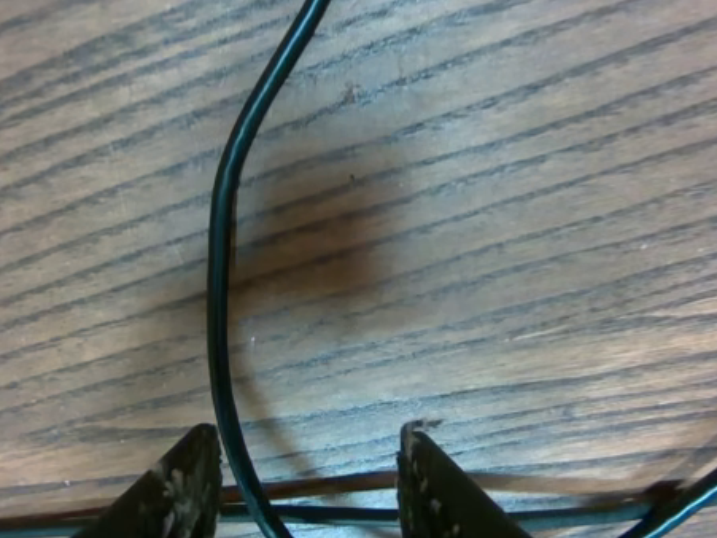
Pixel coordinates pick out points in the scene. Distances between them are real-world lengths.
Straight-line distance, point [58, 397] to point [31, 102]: 7 centimeters.
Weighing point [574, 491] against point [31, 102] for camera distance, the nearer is point [31, 102].
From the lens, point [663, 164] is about 12 centimeters away.
